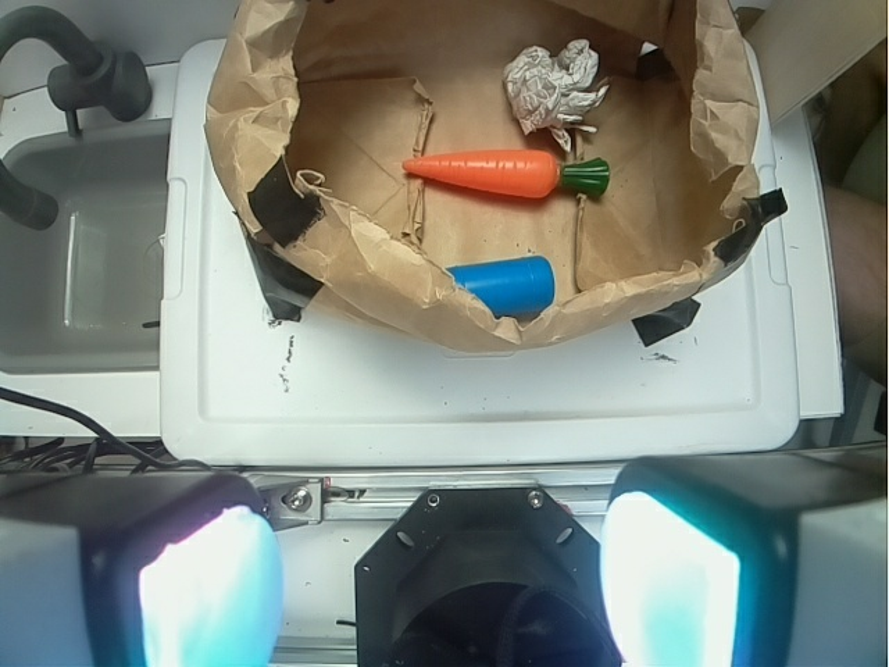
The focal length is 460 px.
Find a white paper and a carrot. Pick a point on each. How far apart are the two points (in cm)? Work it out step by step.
White paper: pixel (550, 84), depth ≈ 25.7 cm
Carrot: pixel (502, 170), depth ≈ 28.1 cm
Offset in the image plane ≈ 4.9 cm
Depth offset = 28.1 - 25.7 = 2.4 cm
Distance = √(offset in the image plane² + depth offset²) = √(4.9² + 2.4²) = 5.5 cm
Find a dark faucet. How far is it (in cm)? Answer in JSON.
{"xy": [84, 77], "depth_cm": 30.3}
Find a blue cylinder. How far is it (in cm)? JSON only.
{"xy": [504, 284], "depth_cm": 26.9}
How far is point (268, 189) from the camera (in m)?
0.176
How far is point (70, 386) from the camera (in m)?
0.312
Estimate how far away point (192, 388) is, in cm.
29.4
